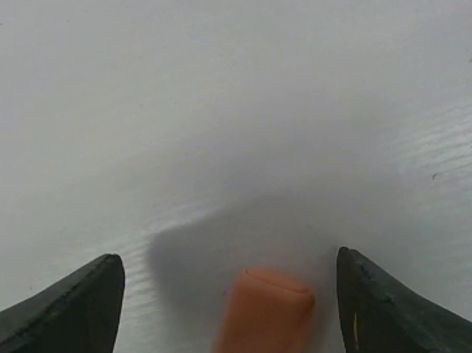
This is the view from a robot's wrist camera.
> What is the separation between the fingertips and the peach cap located at [266, 323], in cm?
2
